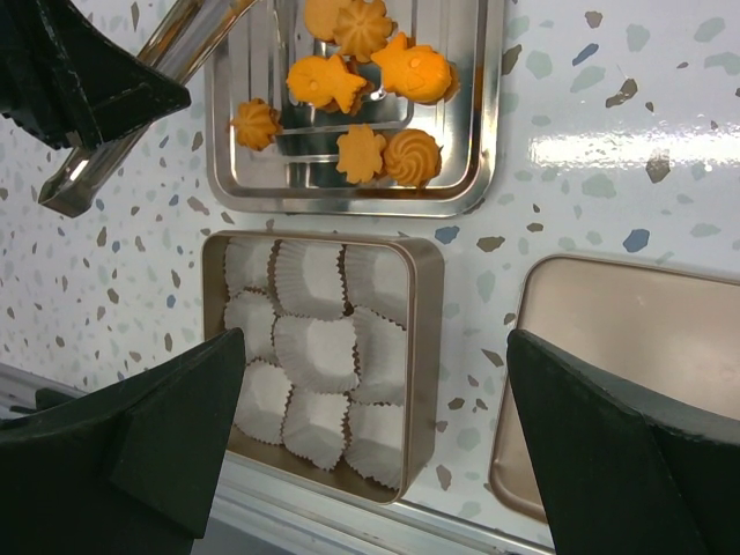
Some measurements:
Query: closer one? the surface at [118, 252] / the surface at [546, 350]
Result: the surface at [546, 350]
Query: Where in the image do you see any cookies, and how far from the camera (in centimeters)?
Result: [324, 81], 33.9 cm
